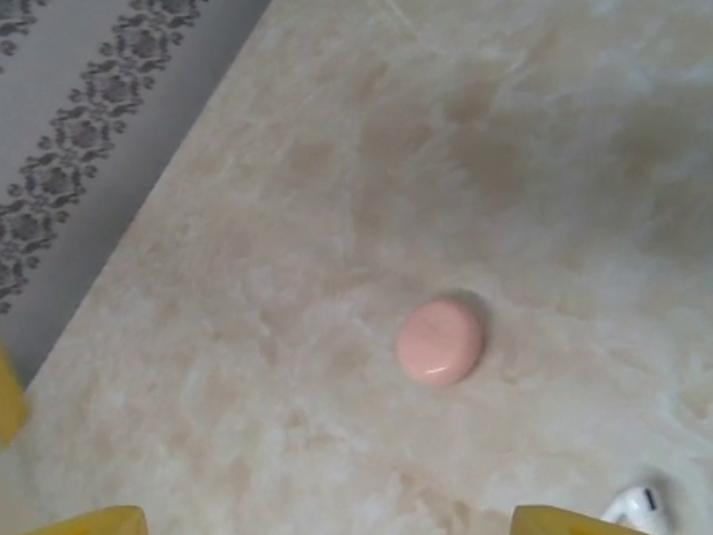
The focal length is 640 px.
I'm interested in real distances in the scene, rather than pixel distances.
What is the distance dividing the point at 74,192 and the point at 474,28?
1.534 feet

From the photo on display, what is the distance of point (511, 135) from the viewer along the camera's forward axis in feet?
1.328

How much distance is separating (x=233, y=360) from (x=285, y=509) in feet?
0.430

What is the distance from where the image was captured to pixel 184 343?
51.8 cm

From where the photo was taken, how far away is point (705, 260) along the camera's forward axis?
0.298m

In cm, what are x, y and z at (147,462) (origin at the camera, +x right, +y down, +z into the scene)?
(-16.1, 15.0, 47.7)

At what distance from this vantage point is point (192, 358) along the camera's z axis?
50.1 centimetres

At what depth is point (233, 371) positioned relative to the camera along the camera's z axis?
46.5 centimetres

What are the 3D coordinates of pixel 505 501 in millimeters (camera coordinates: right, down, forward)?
(70, 111, 301)

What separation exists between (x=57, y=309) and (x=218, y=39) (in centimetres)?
36.8

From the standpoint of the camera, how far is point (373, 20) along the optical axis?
1.847ft

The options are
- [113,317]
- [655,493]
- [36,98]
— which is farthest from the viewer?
[36,98]

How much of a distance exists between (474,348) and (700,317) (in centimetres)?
10.5

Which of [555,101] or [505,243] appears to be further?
[555,101]

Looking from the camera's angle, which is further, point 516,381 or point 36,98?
point 36,98

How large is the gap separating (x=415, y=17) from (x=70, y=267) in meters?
0.469

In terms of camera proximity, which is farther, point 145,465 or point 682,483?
point 145,465

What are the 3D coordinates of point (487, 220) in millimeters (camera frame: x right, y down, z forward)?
(77, -28, 387)

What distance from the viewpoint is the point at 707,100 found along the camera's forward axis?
0.336 metres

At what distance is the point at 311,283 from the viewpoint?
0.456 m

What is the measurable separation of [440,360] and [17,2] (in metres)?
0.560

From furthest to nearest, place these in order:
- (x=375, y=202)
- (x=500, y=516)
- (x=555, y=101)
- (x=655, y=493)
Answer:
(x=375, y=202) → (x=555, y=101) → (x=500, y=516) → (x=655, y=493)

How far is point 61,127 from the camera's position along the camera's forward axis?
674 millimetres
